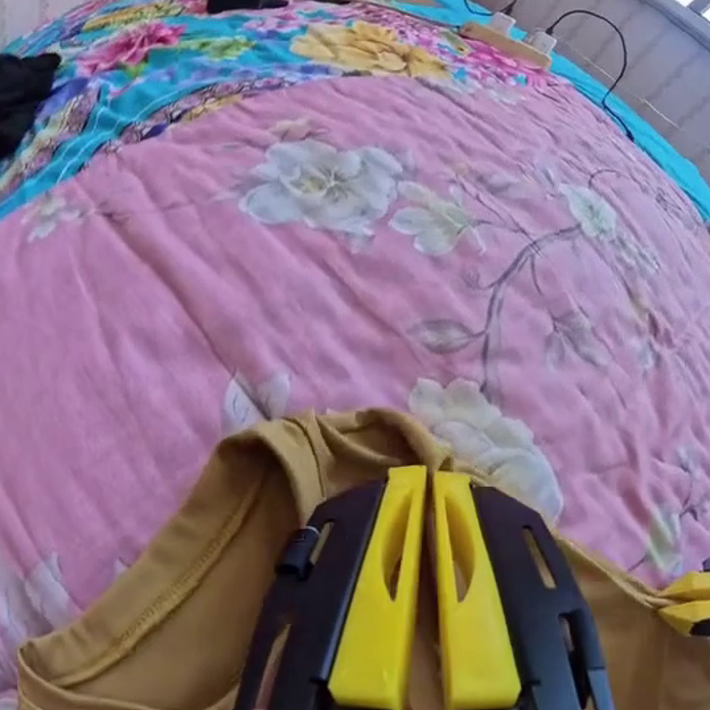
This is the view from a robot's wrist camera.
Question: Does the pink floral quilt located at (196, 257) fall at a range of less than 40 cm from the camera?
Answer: Yes

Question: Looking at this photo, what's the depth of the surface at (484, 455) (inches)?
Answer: 9.5 in

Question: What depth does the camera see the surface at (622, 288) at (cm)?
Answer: 36.2 cm

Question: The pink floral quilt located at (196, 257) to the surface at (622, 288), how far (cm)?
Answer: 42.5 cm

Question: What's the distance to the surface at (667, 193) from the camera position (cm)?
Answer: 55.6 cm

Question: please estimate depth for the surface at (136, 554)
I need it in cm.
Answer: 18.2 cm

